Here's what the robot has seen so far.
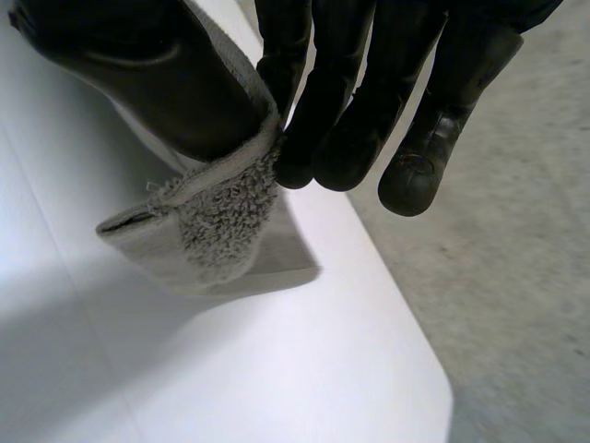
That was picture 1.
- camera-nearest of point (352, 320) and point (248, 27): point (352, 320)
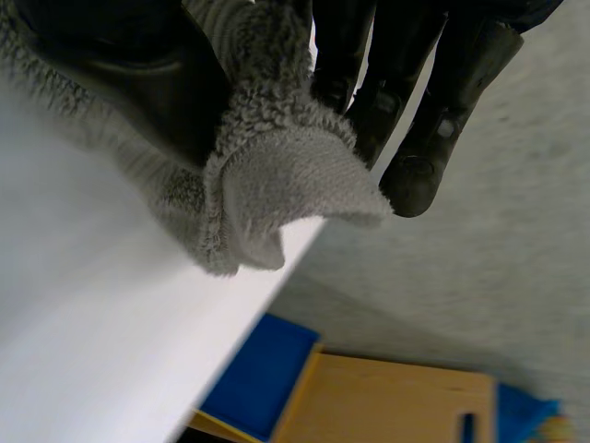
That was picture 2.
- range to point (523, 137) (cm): 54.7
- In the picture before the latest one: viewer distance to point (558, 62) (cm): 52.3
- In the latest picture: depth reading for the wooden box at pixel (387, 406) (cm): 79.8
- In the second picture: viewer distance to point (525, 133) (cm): 54.5
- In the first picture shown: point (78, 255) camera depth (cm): 24.6
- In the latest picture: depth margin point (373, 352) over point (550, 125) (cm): 39.5
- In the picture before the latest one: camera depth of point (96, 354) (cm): 22.4
